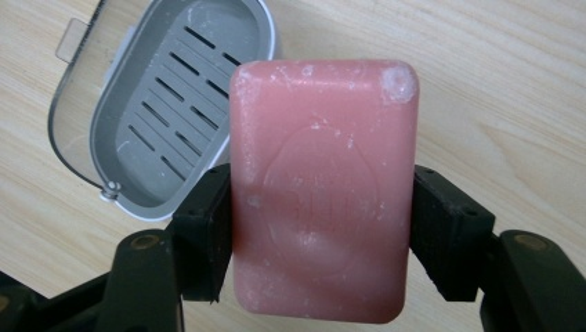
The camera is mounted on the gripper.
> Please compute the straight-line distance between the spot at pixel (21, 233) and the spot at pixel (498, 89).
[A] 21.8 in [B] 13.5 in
[B] 13.5 in
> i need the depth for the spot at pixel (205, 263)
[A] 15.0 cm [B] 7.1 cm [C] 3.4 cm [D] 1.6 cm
[B] 7.1 cm
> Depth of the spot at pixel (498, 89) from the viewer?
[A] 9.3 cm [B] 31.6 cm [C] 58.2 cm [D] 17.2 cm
[D] 17.2 cm
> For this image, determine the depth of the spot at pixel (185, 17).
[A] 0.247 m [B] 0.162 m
[B] 0.162 m
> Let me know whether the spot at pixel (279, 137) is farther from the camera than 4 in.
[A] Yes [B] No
[B] No
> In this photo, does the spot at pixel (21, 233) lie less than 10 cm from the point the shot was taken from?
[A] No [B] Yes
[A] No
